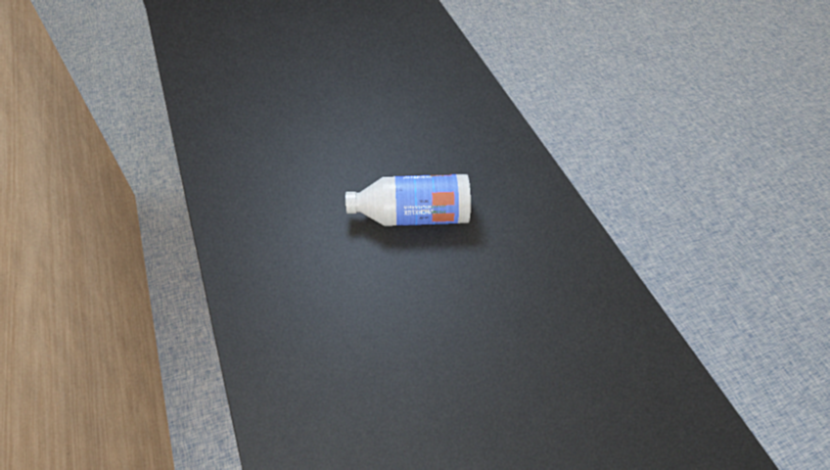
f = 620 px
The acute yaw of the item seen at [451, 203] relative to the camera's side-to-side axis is 3°.
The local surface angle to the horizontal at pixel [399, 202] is 44°.
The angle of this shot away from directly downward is 38°.
